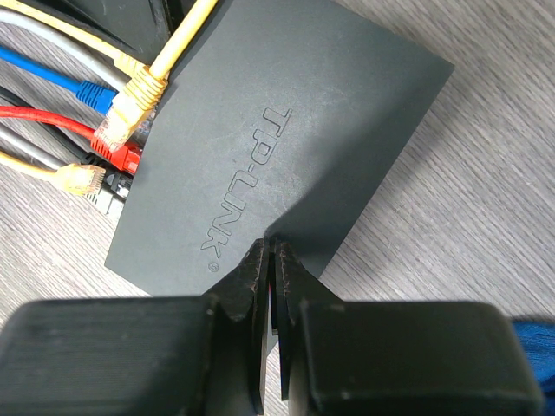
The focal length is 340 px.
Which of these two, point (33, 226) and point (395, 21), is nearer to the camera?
point (395, 21)

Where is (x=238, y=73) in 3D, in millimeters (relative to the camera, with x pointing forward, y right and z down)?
(134, -16, -53)

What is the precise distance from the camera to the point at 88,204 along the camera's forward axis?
0.20 m

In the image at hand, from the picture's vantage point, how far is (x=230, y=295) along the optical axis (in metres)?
0.08

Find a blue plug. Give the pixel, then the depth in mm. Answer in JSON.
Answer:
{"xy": [91, 89], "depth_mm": 173}

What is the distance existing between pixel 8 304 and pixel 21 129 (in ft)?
0.43

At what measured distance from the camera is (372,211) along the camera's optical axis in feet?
0.54

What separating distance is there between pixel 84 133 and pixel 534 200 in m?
0.21

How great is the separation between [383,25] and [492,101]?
5.5 centimetres

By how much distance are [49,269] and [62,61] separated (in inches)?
5.22

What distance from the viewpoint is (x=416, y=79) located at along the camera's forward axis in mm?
121

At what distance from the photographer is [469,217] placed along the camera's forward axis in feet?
0.50

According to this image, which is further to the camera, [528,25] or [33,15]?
[33,15]

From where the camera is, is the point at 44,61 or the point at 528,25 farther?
the point at 44,61

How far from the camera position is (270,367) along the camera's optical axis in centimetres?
10.4

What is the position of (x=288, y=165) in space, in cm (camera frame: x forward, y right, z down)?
(14.0, 0.4, -1.7)

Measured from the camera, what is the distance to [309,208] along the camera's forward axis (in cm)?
14.3

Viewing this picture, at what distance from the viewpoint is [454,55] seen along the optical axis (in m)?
0.14
